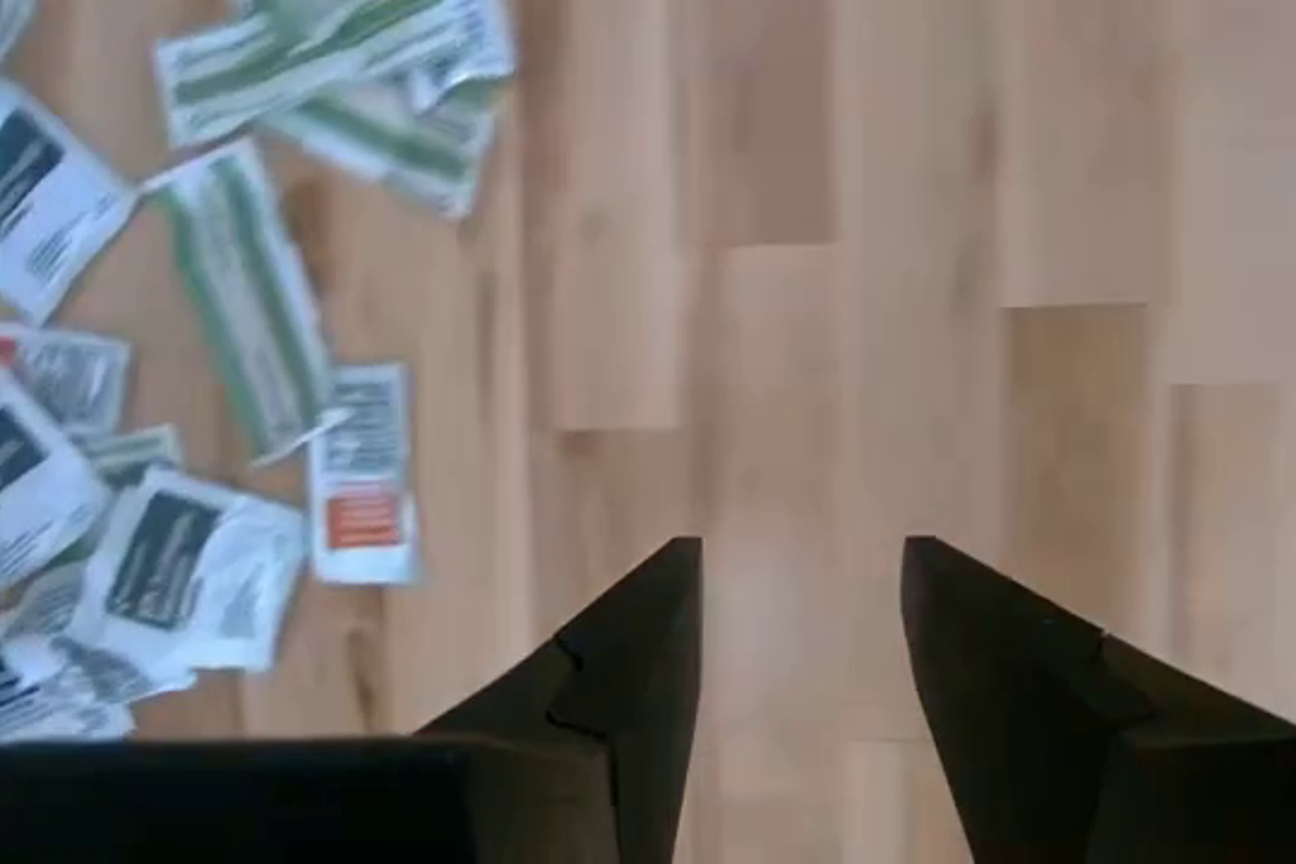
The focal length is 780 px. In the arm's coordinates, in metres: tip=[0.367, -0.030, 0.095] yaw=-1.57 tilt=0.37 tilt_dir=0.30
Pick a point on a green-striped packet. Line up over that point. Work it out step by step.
Green-striped packet: at (236, 253)
Going straight down, the gripper lands at: (822, 498)
Gap right in the picture ≈ -0.167 m
Gap up in the picture ≈ 0.069 m
Picture right, in the arm's axes = (cos(yaw), sin(yaw)) = (cos(-1.57), sin(-1.57)) = (0.001, -1.000)
Picture up, in the arm's axes = (-sin(yaw), cos(yaw)) = (1.000, 0.001)
Move = gap right × picture right + gap up × picture up = -0.167 × (0.001, -1.000) + 0.069 × (1.000, 0.001) = (0.069, 0.167) m
New position = tip + move = (0.367, -0.030) + (0.069, 0.167) = (0.436, 0.137) m
Length of the move = √(0.069² + 0.167²) = 0.181 m
Lined up already (within 0.02 m)? 0.181 ≥ 0.02, so no
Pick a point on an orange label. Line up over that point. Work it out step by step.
Orange label: at (358, 512)
Going straight down, the gripper lands at: (822, 498)
Gap right in the picture ≈ -0.133 m
Gap up in the picture ≈ -0.005 m
Picture right, in the arm's axes = (cos(yaw), sin(yaw)) = (cos(-1.57), sin(-1.57)) = (0.001, -1.000)
Picture up, in the arm's axes = (-sin(yaw), cos(yaw)) = (1.000, 0.001)
Move = gap right × picture right + gap up × picture up = -0.133 × (0.001, -1.000) + (-0.005) × (1.000, 0.001) = (-0.005, 0.133) m
New position = tip + move = (0.367, -0.030) + (-0.005, 0.133) = (0.362, 0.103) m
Length of the move = √((-0.005)² + 0.133²) = 0.133 m
Lined up already (within 0.02 m)? 0.133 ≥ 0.02, so no
